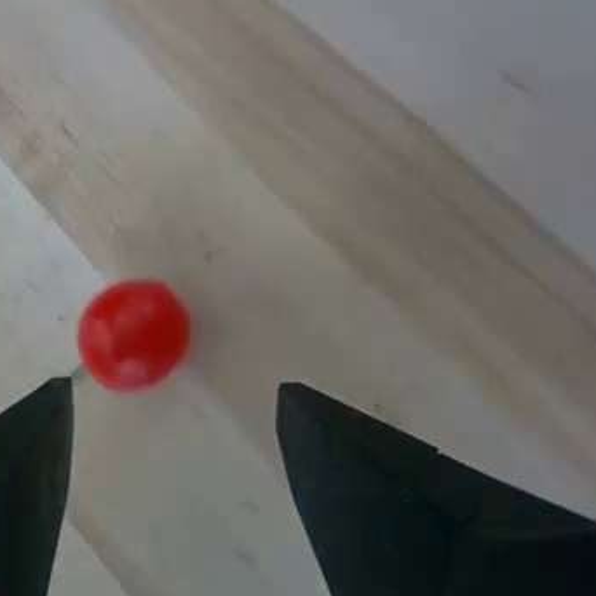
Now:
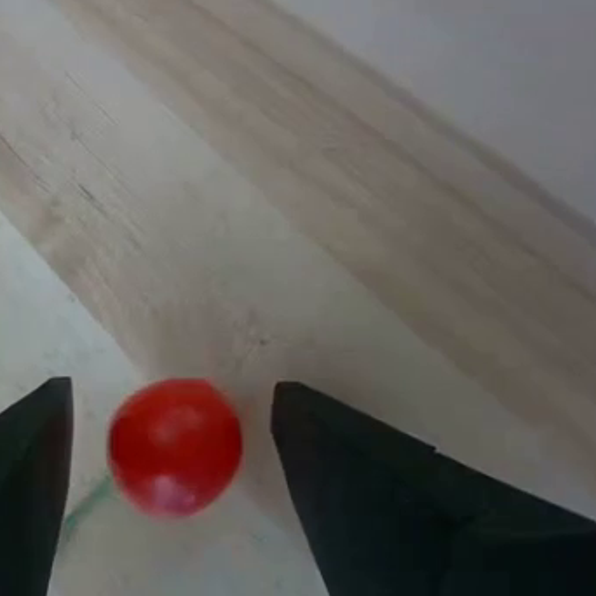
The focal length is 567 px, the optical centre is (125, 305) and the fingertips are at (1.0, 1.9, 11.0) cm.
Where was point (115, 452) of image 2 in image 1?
[83, 342]
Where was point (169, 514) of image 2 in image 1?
[129, 391]
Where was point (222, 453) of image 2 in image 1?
[173, 336]
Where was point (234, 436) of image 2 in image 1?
[183, 326]
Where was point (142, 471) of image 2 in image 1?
[105, 356]
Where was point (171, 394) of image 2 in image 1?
[133, 290]
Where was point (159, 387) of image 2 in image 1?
[121, 288]
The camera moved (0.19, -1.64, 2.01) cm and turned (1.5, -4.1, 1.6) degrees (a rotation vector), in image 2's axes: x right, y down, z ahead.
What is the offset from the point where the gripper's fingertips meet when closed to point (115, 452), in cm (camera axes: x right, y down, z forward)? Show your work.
Same point in image 1: (83, 342)
Lens distortion: small
With the camera's turn undone = (83, 342) rotated by (-1.5, 4.1, -1.6) degrees = (125, 357)
Disparity in y = 357 − 452 = -95 px
Pixels from centre = 357 − 305 = 52 px
Depth = (focal length × move down − pixels from centre × move ahead) ÷ disparity = (567 × (-1.64) − 52 × 2.01) ÷ (-95) = (-929.88 − 104.52) ÷ (-95) = -1034.4 ÷ (-95) = 10.9 cm
Right of the camera = (x − centre x) × depth ÷ focal length = (115 − 125) × 10.9 ÷ 567 = -0.2 cm
Down from the camera = (y − centre y) × depth ÷ focal length = (452 − 305) × 10.9 ÷ 567 = 2.8 cm
Offset = (right, down, depth) − fingertips = (-0.2, 2.8, 10.9) − (1.0, 1.9, 11.0) = (-1.2, 0.9, -0.1) cm
Between the fingers? yes
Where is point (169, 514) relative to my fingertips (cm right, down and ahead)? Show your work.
Same point in image 1: (129, 391)
Lens distortion: small
With the camera's turn undone = (129, 391) rotated by (-1.5, 4.1, -1.6) degrees = (172, 406)
Disparity in y = 406 − 514 = -108 px
Pixels from centre = 406 − 305 = 101 px
Depth = (focal length × move down − pixels from centre × move ahead) ÷ disparity = (567 × (-1.64) − 101 × 2.01) ÷ (-108) = (-929.88 − 203.01) ÷ (-108) = -1132.89 ÷ (-108) = 10.5 cm
Right of the camera = (x − centre x) × depth ÷ focal length = (169 − 125) × 10.5 ÷ 567 = 0.8 cm
Down from the camera = (y − centre y) × depth ÷ focal length = (514 − 305) × 10.5 ÷ 567 = 3.9 cm
Offset = (right, down, depth) − fingertips = (0.8, 3.9, 10.5) − (1.0, 1.9, 11.0) = (-0.2, 2.0, -0.5) cm
Between the fingers? maybe
